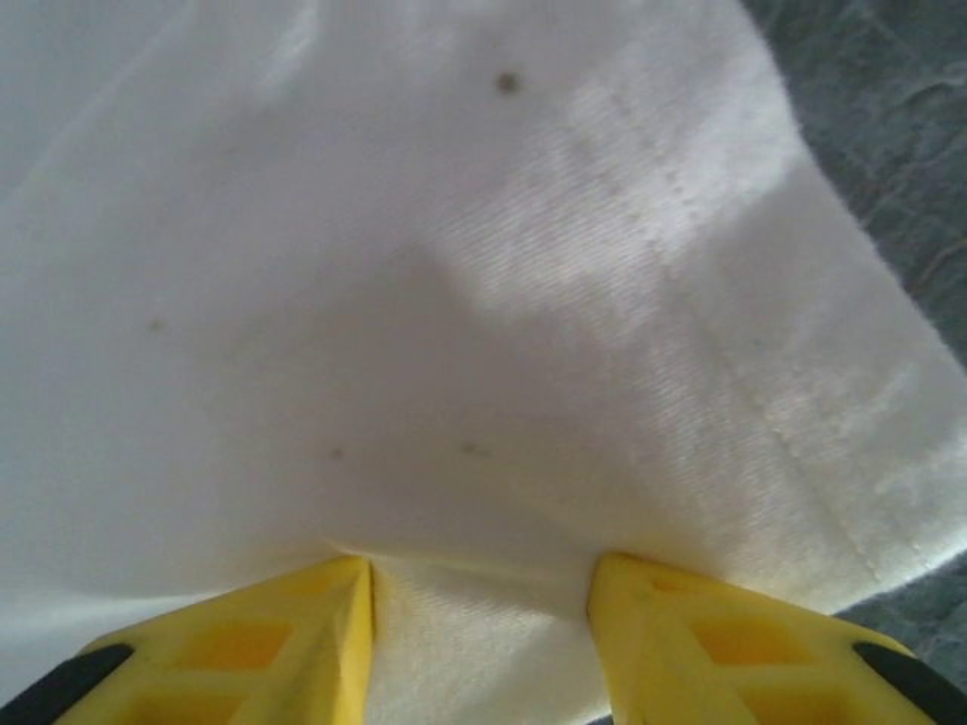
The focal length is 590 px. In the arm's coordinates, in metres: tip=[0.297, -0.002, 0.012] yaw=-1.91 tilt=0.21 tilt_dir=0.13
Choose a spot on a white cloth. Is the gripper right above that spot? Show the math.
White cloth: at (351, 290)
Where the gripper would land: (492, 579)
Gap right in the image ≈ -0.019 m
Gap up in the image ≈ 0.046 m
Image right, in the arm's axes = (cos(yaw), sin(yaw)) = (cos(-1.91), sin(-1.91)) = (-0.333, -0.943)
Image up, in the arm's axes = (-sin(yaw), cos(yaw)) = (0.943, -0.333)
Move = gap right × image right + gap up × image up = -0.019 × (-0.333, -0.943) + 0.046 × (0.943, -0.333) = (0.050, 0.003) m
Goal = tip + move = (0.297, -0.002) + (0.050, 0.003) = (0.347, 0.001) m
Distance to move = √(0.050² + 0.003²) = 0.050 m
Lined up (within 0.02 m)? 0.050 ≥ 0.02, so no
